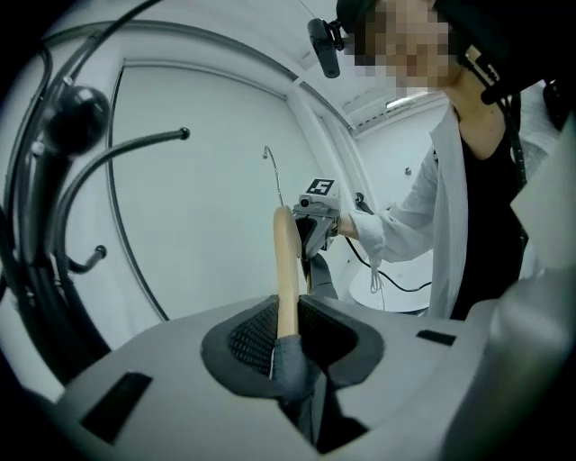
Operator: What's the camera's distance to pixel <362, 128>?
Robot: 3.161 metres.
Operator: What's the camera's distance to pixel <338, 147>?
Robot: 2.029 metres.
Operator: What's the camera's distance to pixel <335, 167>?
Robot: 1.330 metres.
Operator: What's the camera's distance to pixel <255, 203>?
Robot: 0.724 metres.
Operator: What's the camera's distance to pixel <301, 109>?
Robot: 1.211 metres.
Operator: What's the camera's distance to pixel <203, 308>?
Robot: 0.437 metres.
